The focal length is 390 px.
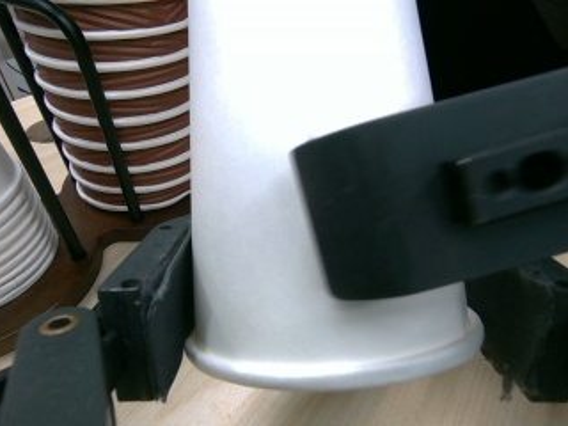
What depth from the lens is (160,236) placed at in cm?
8.5

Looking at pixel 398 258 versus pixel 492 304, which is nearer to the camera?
pixel 398 258

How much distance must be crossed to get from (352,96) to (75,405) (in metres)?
0.06

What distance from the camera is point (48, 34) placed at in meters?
0.17

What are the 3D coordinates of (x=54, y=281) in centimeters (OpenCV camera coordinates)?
(-11.5, 3.4, 19.5)

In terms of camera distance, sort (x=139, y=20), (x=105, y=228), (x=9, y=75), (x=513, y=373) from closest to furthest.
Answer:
(x=513, y=373) → (x=139, y=20) → (x=105, y=228) → (x=9, y=75)

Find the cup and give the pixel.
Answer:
(291,178)

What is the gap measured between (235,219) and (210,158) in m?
0.01

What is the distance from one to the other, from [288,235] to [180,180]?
174mm

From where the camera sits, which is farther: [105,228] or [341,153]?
[105,228]

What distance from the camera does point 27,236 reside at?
0.601 ft

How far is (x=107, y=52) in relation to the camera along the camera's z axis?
17.3 centimetres

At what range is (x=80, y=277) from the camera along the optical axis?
200mm

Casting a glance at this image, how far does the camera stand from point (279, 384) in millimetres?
64

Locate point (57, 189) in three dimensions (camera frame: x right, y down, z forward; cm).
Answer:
(-15.6, -1.7, 26.9)

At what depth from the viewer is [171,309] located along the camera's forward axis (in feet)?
0.24

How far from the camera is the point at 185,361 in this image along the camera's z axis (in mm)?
175
